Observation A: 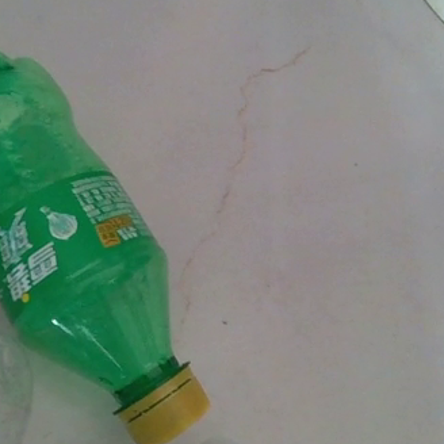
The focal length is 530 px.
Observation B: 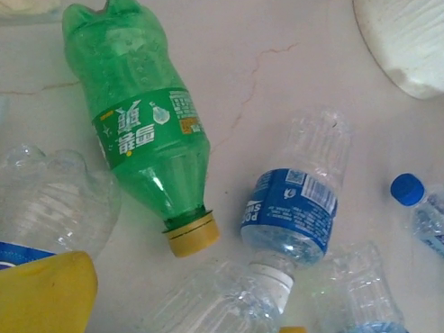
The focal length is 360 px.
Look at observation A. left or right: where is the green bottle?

Left

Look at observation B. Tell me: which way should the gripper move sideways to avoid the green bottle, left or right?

Right

